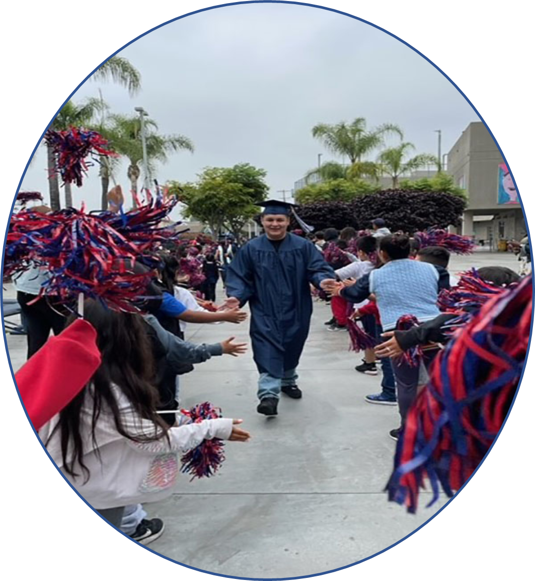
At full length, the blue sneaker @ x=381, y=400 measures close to 0.19 m.
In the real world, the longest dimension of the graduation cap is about 0.37 m.
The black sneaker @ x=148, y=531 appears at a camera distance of 3.45 m.
